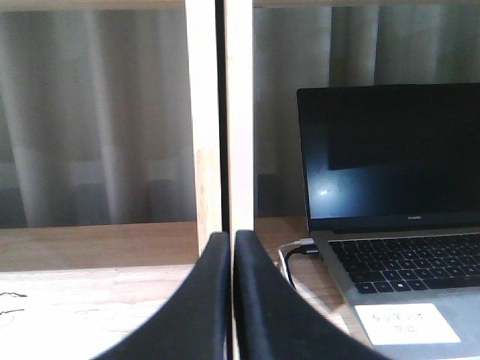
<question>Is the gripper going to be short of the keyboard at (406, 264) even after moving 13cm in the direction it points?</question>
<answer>Yes</answer>
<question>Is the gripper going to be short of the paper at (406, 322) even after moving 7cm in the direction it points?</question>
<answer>Yes</answer>
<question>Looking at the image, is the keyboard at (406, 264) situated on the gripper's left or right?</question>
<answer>Right</answer>
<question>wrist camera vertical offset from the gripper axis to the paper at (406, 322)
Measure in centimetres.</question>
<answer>Down 19.8cm</answer>
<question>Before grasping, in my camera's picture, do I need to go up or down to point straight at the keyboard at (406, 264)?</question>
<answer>Down</answer>
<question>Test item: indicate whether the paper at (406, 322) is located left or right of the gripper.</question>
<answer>Right</answer>
